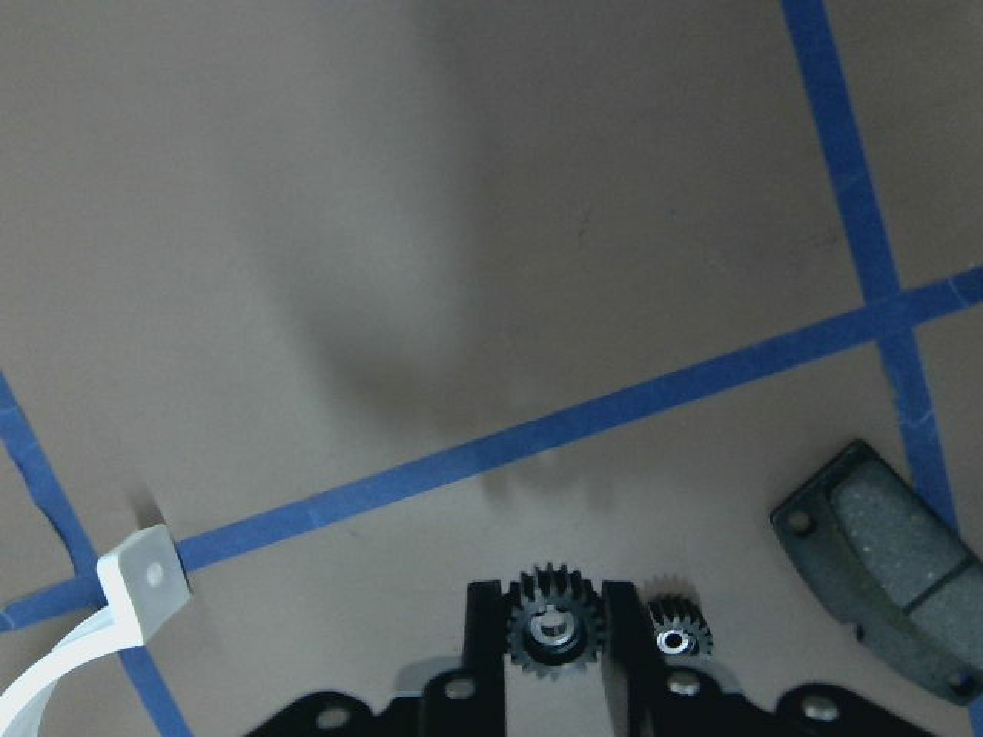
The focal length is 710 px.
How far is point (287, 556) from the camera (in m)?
0.213
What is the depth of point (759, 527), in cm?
20.9
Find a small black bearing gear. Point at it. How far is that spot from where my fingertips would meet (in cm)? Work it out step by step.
Where the fingertips would meet: pixel (550, 626), depth ≈ 16.0 cm
Small black bearing gear: pixel (555, 636), depth ≈ 14.6 cm
Ahead = object depth - fingertip depth = 14.6 - 16.0 = -1.4 cm
Right of the fingertips ≈ 0.0 cm
Down from the fingertips ≈ -0.3 cm
Total distance = √(ahead² + right² + down²) = √((-1.4)² + 0.0² + (-0.3)²) = 1.4 cm
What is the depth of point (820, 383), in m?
0.199
